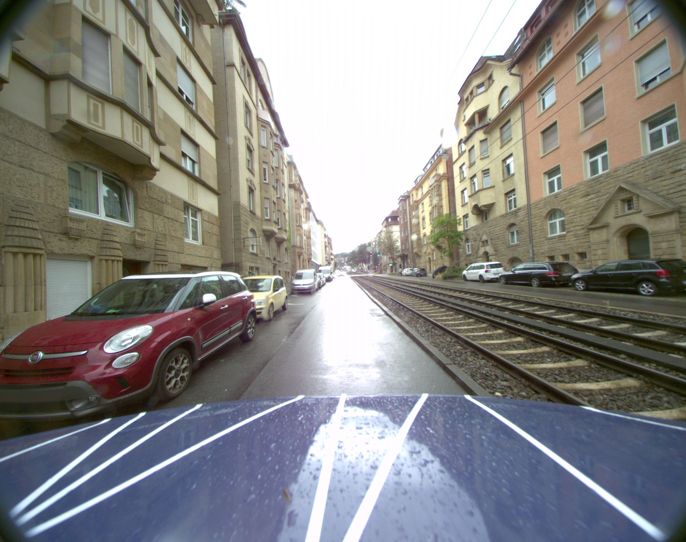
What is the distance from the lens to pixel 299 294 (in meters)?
17.8

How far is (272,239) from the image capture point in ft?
76.6

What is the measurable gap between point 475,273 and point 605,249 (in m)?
7.83

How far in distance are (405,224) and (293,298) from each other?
48743mm

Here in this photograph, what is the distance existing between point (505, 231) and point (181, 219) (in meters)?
26.6

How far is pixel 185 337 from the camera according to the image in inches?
132

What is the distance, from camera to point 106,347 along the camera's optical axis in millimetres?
2559

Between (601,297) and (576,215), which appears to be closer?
(601,297)

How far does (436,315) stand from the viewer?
886 centimetres

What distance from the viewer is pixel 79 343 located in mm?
2655

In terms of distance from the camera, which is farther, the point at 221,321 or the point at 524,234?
the point at 524,234

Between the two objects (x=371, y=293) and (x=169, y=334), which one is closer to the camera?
(x=169, y=334)

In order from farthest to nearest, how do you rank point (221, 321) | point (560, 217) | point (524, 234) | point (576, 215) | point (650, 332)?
point (524, 234), point (560, 217), point (576, 215), point (650, 332), point (221, 321)

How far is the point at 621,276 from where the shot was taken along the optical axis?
9.99 meters

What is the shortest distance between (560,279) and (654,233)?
4.45m

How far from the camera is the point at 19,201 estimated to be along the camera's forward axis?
5.14m

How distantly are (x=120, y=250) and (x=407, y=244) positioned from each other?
185 ft

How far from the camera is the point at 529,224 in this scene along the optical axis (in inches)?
819

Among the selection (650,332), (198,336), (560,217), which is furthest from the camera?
(560,217)

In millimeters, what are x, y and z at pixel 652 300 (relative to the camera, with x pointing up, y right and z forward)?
(-1005, 11637, 9102)

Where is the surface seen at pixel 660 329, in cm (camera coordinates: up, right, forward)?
(-128, 727, 553)

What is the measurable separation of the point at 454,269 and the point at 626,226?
1395cm

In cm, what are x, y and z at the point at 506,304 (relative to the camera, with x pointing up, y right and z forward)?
(-130, 681, 1014)
